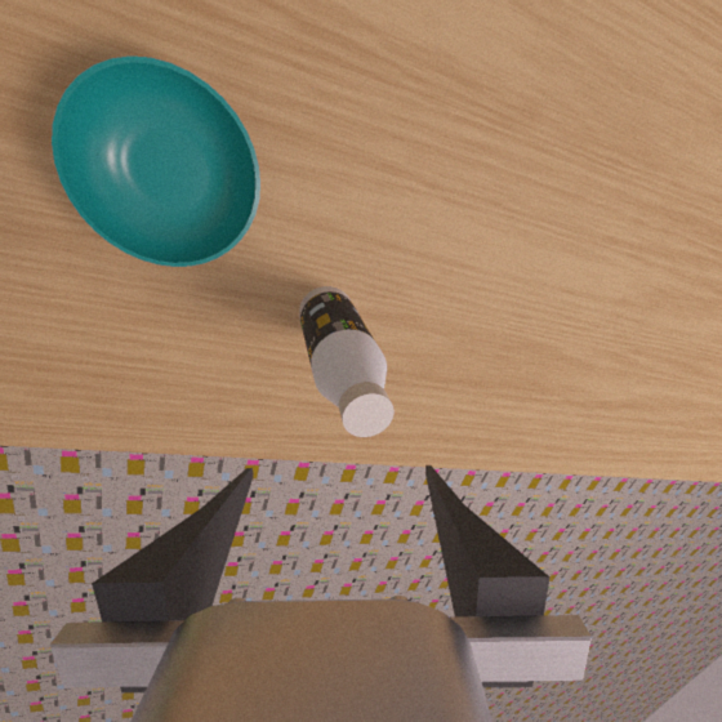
| measured fingertip distance to the bottle near x=346, y=361 (m) | 0.091 |
| fingertips to the bowl near x=156, y=161 (m) | 0.253 |
| fingertip distance (the spot at pixel x=574, y=44) (m) | 0.364 |
| tool tip to the spot at pixel x=414, y=164 (m) | 0.260 |
| TCP lateral offset to the spot at pixel x=490, y=401 (m; count right as positive) | +0.163 |
